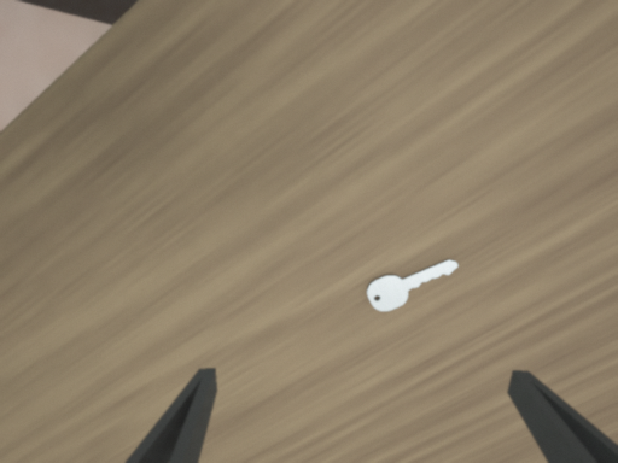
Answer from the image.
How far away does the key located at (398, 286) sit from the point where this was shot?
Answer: Estimated at 218 millimetres.
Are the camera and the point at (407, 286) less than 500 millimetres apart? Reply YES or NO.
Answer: YES
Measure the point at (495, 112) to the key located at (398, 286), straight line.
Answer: It comes to 99 millimetres.
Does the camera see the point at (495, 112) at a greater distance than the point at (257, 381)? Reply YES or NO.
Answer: NO
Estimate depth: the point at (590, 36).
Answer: Roughly 177 millimetres from the viewpoint.
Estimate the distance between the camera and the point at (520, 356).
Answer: The point at (520, 356) sits about 240 millimetres away.
